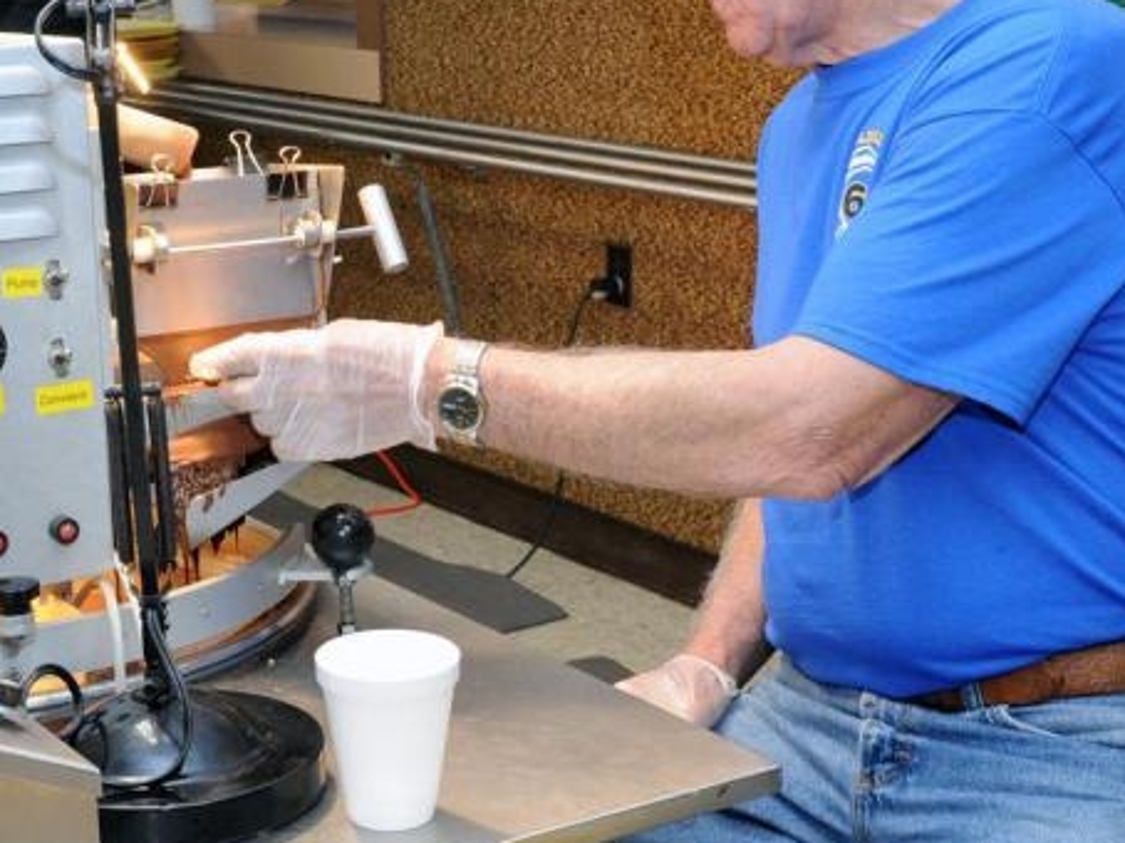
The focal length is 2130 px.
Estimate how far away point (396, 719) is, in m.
1.30
